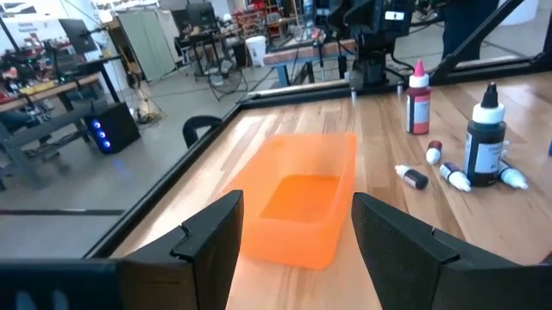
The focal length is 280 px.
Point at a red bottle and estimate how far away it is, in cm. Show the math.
Pixel: (418, 91)
Endpoints: (418, 61), (418, 133)
Span in the image = 133 - 61 = 72 px
Actual span ~ 11.6 cm
Distance = focal length * actual span / span in the image = 280 * 11.6 / 72 = 45.1 cm
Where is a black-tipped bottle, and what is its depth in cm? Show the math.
Pixel: (486, 125)
Endpoints: (477, 186), (493, 83)
Span in the image = sqrt((493 - 477)**2 + (186 - 83)**2) = 104 px
Actual span ~ 11.8 cm
Distance = focal length * actual span / span in the image = 280 * 11.8 / 104 = 31.8 cm
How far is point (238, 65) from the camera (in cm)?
471.3
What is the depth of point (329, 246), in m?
0.269
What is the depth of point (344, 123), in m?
0.570
